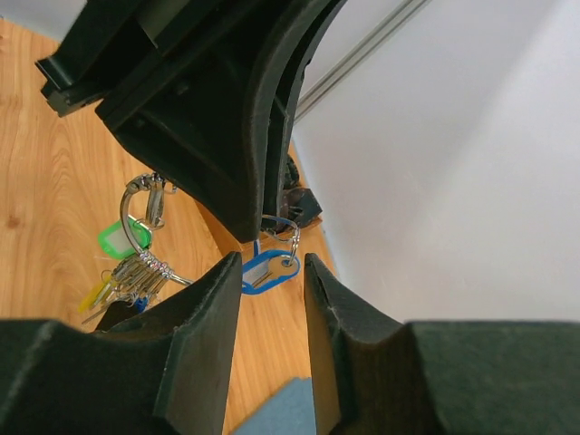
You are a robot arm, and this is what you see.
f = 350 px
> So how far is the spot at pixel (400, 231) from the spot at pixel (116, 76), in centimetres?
Approximately 68.7 centimeters
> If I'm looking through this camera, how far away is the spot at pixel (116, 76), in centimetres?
Approximately 12.1 centimeters
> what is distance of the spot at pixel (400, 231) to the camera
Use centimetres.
Approximately 73.6 centimeters
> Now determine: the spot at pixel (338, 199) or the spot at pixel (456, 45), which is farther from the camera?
The spot at pixel (338, 199)
